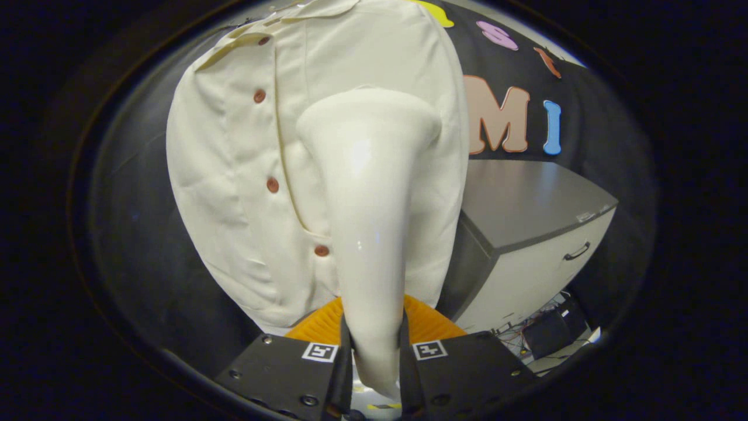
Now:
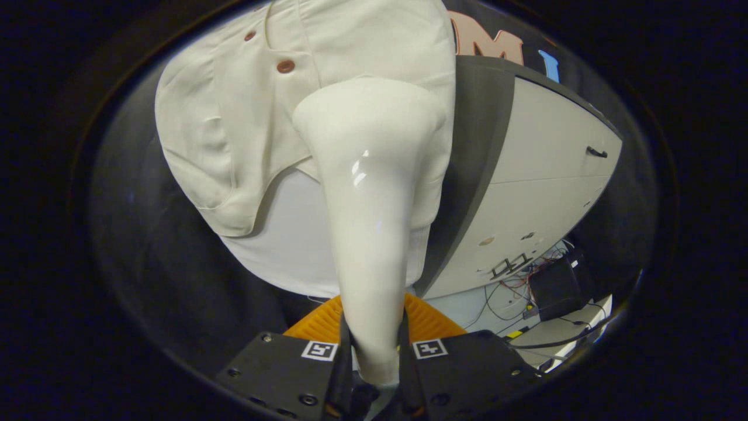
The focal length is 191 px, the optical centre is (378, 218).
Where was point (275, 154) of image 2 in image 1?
[316, 299]
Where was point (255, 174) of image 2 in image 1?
[299, 305]
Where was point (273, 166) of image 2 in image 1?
[314, 304]
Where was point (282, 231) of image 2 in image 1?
hidden
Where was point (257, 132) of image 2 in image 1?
[302, 286]
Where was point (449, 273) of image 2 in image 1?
hidden
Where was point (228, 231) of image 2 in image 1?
[266, 323]
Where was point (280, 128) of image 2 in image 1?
[321, 287]
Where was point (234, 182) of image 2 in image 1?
[279, 303]
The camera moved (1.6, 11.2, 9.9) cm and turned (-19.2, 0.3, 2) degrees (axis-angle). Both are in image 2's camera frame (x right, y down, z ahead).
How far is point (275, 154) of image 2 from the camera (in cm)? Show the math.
Same point in image 1: (316, 299)
Lens distortion: too large to triangulate
Depth ≈ 14.9 cm
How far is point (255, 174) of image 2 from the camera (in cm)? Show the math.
Same point in image 1: (299, 305)
Lens distortion: too large to triangulate
Depth ≈ 16.1 cm
